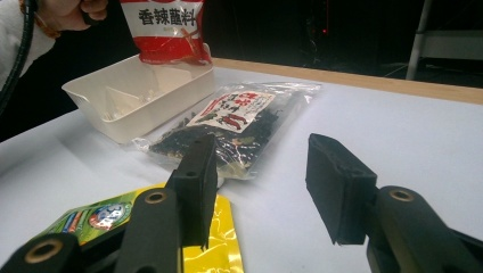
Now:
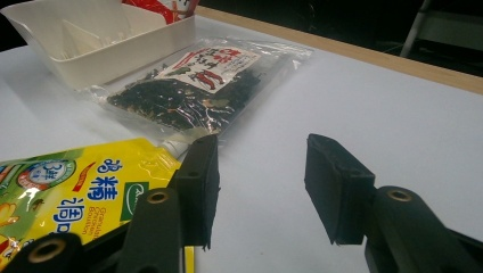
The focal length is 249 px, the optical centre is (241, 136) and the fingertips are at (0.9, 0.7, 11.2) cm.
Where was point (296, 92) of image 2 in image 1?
[312, 123]
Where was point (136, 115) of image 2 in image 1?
[175, 159]
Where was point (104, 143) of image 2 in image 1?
[151, 186]
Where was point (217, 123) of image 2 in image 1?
[247, 157]
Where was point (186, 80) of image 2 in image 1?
[215, 124]
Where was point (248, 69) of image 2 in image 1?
[267, 109]
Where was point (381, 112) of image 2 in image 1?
[391, 131]
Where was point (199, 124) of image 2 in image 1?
[232, 160]
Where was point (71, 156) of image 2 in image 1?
[126, 199]
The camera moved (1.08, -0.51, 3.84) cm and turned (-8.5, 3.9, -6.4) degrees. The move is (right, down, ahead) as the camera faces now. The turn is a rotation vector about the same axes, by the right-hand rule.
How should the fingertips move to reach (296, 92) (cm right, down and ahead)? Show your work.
Match in image 1: (312, 123)
Lens distortion: small
Corrected for the turn = (312, 123) rotated by (8.5, -3.9, 6.4) degrees = (298, 93)
Disparity in x = 298 - 296 = 2 px, too small to triangulate
Depth by eye ≈ 32.0 cm
Right of the camera = (x - centre x) * depth / focal length = (296 - 241) * 32.0 / 249 = 7.1 cm
Down from the camera = (y - centre y) * depth / focal length = (92 - 136) * 32.0 / 249 = -5.7 cm
Offset = (right, down, depth) - fingertips = (7.1, -5.7, 32.0) - (0.9, 0.7, 11.2) = (6.2, -6.4, 20.8) cm
Is that point where the fingertips would close? no
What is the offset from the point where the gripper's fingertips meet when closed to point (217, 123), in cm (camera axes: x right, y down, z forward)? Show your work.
Match in image 1: (247, 157)
Lens distortion: small
Corrected for the turn = (247, 157) rotated by (8.5, -3.9, 6.4) degrees = (230, 120)
Disparity in x = 230 - 217 = 13 px
Pixels from centre = 230 - 241 = -11 px
Depth = (focal length * move right - pixels from centre * move ahead) / disparity = (249 * 1.08 - (-11) * 3.84) / 13 = (268.92 - (-42.24)) / 13 = 311.16 / 13 = 23.9 cm
Right of the camera = (x - centre x) * depth / focal length = (217 - 241) * 23.9 / 249 = -2.3 cm
Down from the camera = (y - centre y) * depth / focal length = (123 - 136) * 23.9 / 249 = -1.2 cm
Offset = (right, down, depth) - fingertips = (-2.3, -1.2, 23.9) - (0.9, 0.7, 11.2) = (-3.2, -1.9, 12.7) cm
Is that point where the fingertips would close? no
